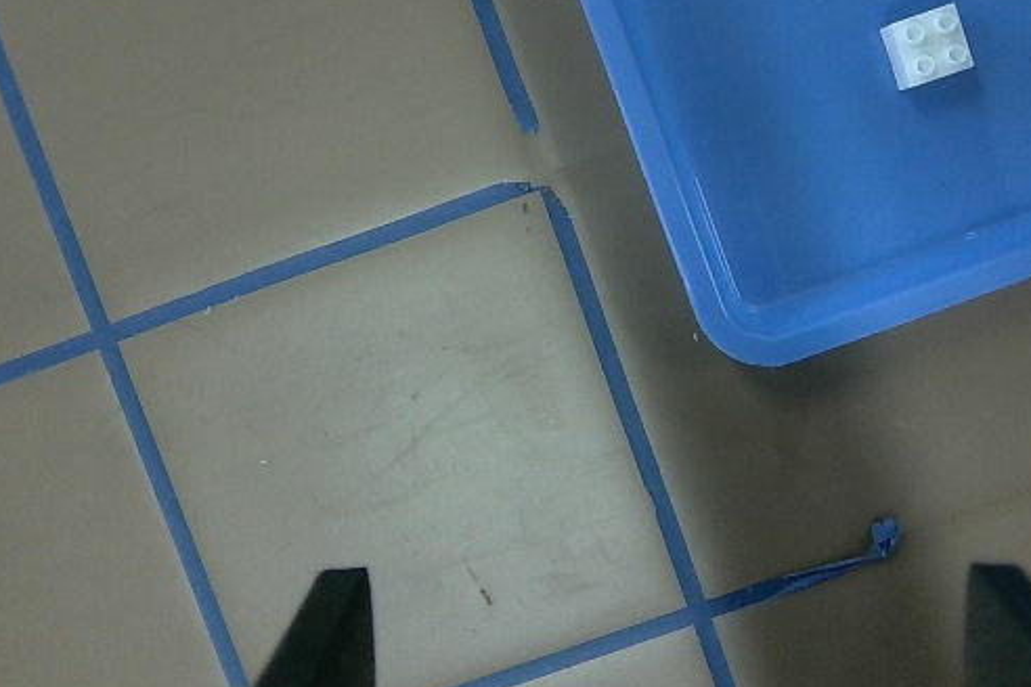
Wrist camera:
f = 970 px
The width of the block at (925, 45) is 3.7 centimetres.
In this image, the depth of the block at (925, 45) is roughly 46.5 centimetres.
